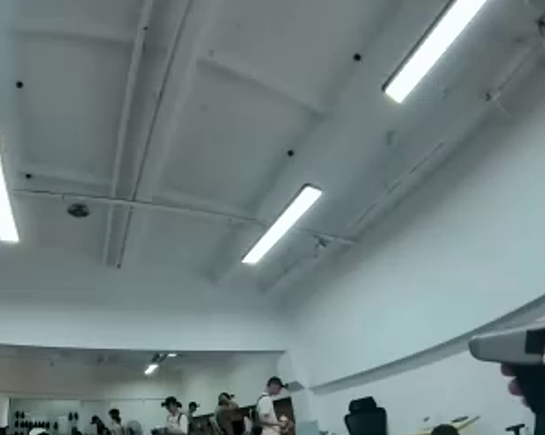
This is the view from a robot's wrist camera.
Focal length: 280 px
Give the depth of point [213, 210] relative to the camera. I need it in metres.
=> about 3.35 m
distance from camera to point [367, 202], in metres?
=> about 3.66 m
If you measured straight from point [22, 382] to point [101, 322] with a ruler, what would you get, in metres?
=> about 2.95 m
